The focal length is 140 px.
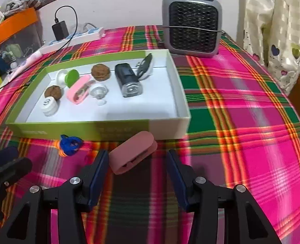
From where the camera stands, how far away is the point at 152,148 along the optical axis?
12.3cm

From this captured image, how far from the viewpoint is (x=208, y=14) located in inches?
7.27

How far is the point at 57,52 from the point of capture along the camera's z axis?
345 millimetres

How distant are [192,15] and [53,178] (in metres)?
0.318

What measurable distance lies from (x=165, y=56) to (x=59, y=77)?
18.1 centimetres

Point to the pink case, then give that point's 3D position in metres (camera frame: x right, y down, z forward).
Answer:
[133, 152], at (-0.014, 0.026, 0.117)

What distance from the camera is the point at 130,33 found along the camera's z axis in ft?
1.238

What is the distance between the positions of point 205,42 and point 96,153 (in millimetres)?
262

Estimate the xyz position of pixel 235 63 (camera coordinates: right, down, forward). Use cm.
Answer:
(19.6, -12.8, 26.0)

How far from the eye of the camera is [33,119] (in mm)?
171

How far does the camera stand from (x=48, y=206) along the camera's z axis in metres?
0.057

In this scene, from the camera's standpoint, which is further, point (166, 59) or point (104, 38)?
point (104, 38)

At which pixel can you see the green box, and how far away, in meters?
[81, 129], 0.130 meters

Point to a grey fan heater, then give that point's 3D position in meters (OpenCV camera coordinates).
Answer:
[191,24], at (0.080, -0.174, 0.208)

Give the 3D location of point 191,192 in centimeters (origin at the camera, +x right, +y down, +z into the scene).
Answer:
(2.5, 4.0, 7.3)

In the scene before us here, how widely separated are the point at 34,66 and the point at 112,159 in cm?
42.6

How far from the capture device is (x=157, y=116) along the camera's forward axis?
169 mm

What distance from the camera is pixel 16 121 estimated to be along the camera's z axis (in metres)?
0.145

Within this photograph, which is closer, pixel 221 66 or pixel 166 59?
pixel 166 59

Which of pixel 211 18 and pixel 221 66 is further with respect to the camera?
pixel 221 66
